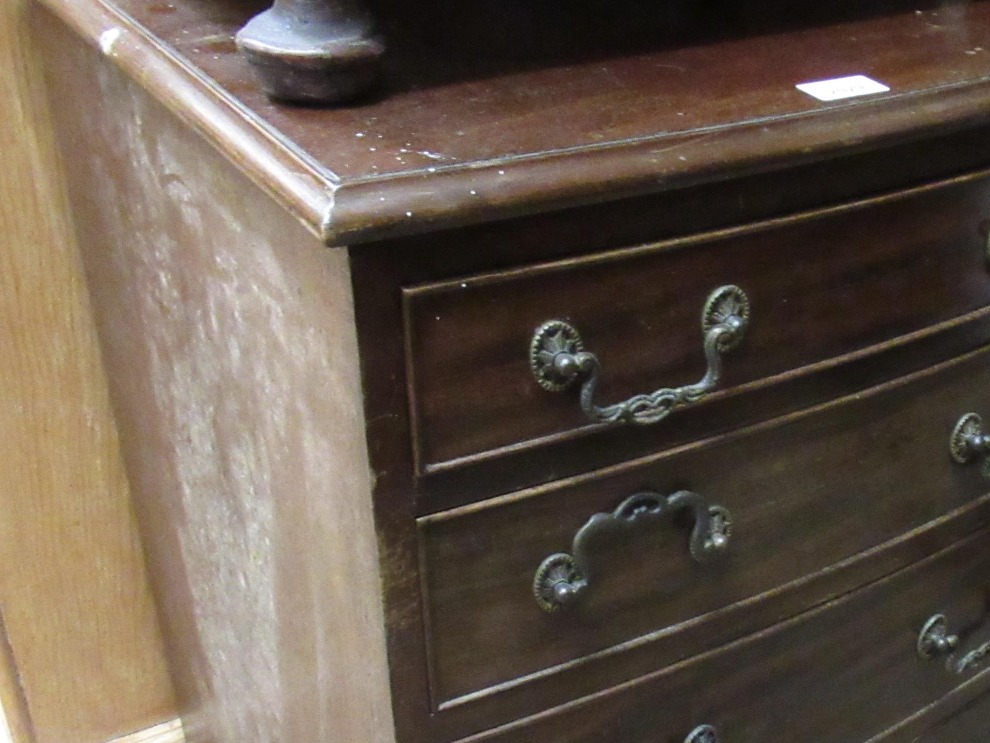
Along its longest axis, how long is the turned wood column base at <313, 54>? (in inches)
I'd put the turned wood column base at <313, 54> at 2.9 inches.

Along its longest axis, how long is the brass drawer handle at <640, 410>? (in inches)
I'd put the brass drawer handle at <640, 410> at 4.5 inches.

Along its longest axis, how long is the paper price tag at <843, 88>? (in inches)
I'd put the paper price tag at <843, 88> at 2.1 inches.

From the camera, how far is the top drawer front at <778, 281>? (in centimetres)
Its depth is about 115.5 centimetres.

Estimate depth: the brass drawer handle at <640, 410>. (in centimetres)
Close to 112.2 centimetres.

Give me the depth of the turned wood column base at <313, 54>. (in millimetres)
Looks like 1036 millimetres.

